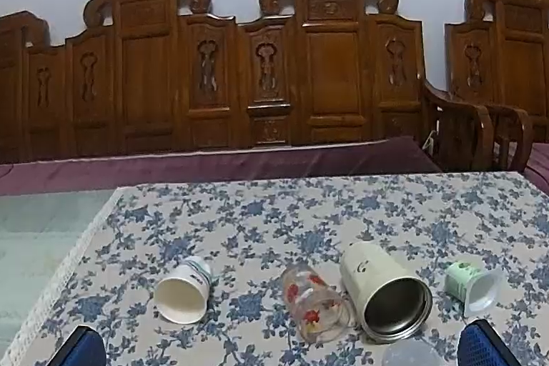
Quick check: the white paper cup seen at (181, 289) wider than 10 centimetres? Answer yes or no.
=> no
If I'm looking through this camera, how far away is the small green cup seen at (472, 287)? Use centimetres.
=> Approximately 53.2 centimetres.
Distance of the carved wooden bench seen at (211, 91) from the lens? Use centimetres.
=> About 159.8 centimetres.
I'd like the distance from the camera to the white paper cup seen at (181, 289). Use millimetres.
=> Somewhere near 546 millimetres.
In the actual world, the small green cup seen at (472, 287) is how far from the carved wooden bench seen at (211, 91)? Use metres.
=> Around 1.298 metres.
